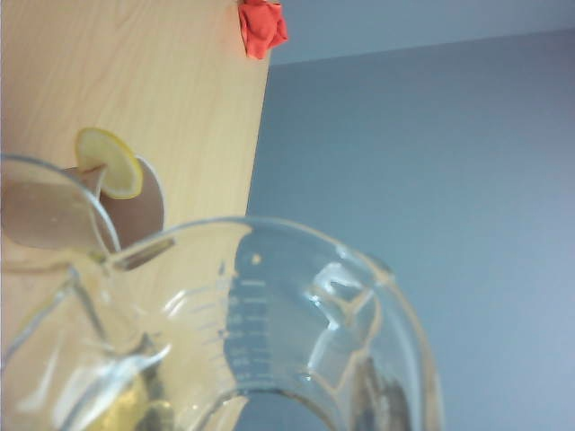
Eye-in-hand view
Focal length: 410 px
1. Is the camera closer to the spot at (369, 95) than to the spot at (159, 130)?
no
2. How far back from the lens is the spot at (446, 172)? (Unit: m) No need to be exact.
About 1.8 metres.
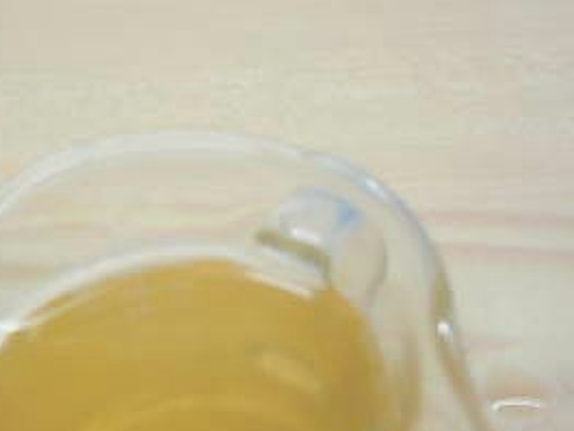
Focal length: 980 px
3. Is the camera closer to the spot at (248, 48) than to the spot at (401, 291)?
no
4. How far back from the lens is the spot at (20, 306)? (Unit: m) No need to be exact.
About 0.2 metres.
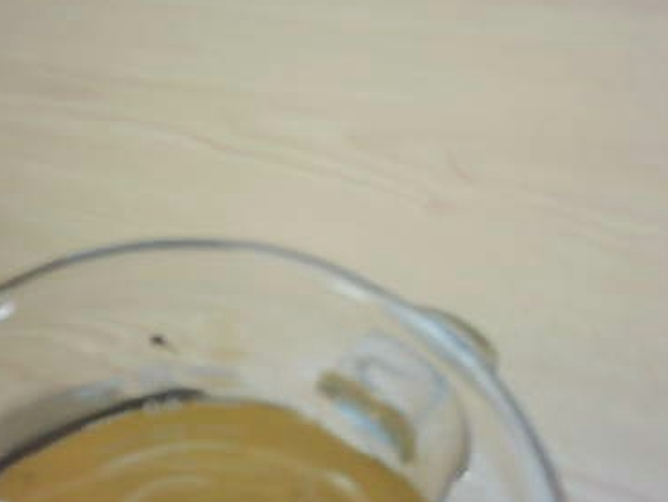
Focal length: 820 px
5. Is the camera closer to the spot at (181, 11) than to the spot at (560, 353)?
no
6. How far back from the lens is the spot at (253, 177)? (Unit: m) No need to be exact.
About 0.4 metres.
